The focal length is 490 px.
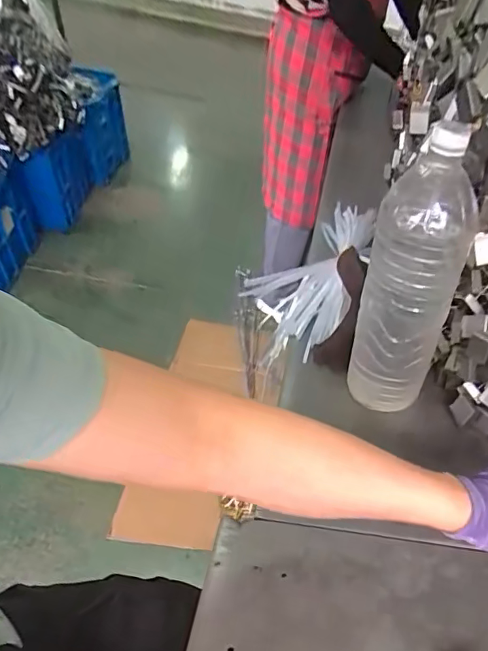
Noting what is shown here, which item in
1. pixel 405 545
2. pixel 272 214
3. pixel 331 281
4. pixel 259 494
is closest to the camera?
pixel 259 494

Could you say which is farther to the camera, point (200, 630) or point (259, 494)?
point (200, 630)

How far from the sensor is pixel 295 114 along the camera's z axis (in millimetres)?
1536

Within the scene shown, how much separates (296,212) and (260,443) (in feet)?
4.633

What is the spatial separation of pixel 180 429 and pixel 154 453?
0.076 ft

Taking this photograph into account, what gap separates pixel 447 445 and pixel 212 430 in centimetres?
39.7

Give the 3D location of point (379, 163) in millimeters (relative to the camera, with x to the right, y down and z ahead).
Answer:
(374, -413, 1417)

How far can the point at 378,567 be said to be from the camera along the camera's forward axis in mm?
447

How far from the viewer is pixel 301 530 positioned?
489 mm

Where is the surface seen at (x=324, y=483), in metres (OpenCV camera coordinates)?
(0.063, 0.126, 0.370)

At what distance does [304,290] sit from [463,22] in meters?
0.392

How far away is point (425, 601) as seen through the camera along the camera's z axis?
0.417 meters

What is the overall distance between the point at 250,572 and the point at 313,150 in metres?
1.358

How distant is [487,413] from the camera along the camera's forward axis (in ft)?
1.790

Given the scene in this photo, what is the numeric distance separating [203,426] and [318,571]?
0.222 m

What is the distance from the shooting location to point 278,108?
1.584 m

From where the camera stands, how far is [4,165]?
6.708 ft

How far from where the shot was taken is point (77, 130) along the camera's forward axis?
7.623 feet

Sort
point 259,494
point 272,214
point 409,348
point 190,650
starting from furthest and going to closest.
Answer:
1. point 272,214
2. point 409,348
3. point 190,650
4. point 259,494

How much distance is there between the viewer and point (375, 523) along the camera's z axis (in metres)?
0.485

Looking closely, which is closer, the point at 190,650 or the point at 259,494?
the point at 259,494

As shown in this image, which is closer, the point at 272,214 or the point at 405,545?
the point at 405,545

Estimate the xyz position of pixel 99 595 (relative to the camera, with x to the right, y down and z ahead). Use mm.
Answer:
(-149, 275, 481)
